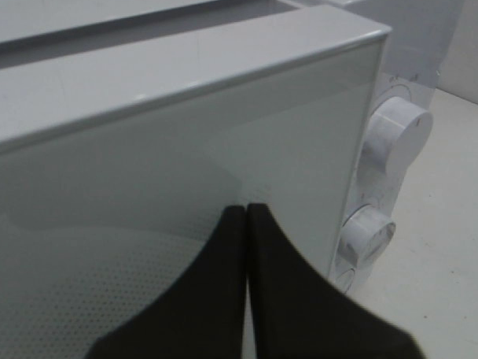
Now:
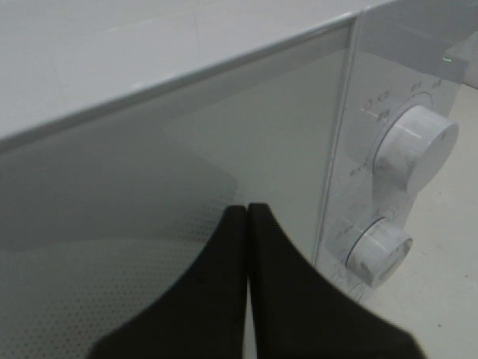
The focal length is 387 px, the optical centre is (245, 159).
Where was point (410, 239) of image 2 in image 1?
[393, 224]
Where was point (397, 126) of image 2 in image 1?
[376, 114]
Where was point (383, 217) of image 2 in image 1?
[368, 204]
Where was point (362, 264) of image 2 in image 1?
[347, 245]
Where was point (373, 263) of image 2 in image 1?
[357, 244]
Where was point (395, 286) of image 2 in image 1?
[384, 280]
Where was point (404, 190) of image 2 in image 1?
[384, 172]
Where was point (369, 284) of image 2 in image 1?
[355, 264]
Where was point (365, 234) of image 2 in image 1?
[350, 218]
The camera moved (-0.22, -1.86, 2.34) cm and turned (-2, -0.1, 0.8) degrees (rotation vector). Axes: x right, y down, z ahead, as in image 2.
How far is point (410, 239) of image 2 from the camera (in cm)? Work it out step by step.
In image 1: (393, 224)
Lens distortion: small
With the camera's turn undone = (393, 224) rotated by (2, 0.1, -0.8) degrees = (394, 208)
Shift in y = 208 - 239 = -31 px
Pixels from centre = 208 - 159 = 49 px
Depth = (focal length * move down - pixels from centre * move ahead) / shift = (387 * (-1.86) - 49 * 2.34) / (-31) = (-719.82 - 114.66) / (-31) = -834.48 / (-31) = 26.9 cm
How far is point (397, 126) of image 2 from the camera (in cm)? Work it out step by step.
In image 1: (376, 114)
Lens distortion: small
With the camera's turn undone = (376, 114) rotated by (2, 0.1, -0.8) degrees = (377, 98)
Shift in y = 98 - 126 = -28 px
Pixels from centre = 98 - 159 = -61 px
Depth = (focal length * move down - pixels from centre * move ahead) / shift = (387 * (-1.86) - (-61) * 2.34) / (-28) = (-719.82 - (-142.74)) / (-28) = -577.08 / (-28) = 20.6 cm
